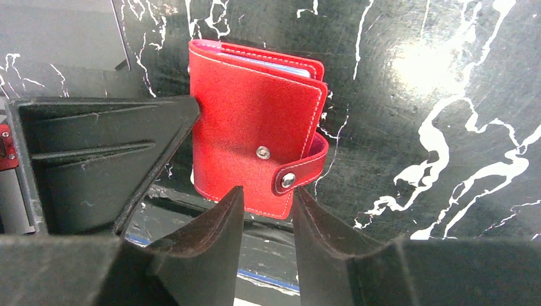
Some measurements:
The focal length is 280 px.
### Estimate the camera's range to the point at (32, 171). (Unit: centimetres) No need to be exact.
The camera is 10 centimetres from the point at (32, 171).

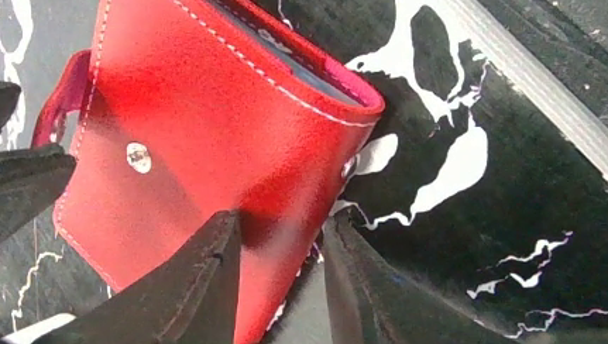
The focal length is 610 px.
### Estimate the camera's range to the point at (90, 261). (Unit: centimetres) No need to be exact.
The camera is 19 centimetres from the point at (90, 261).

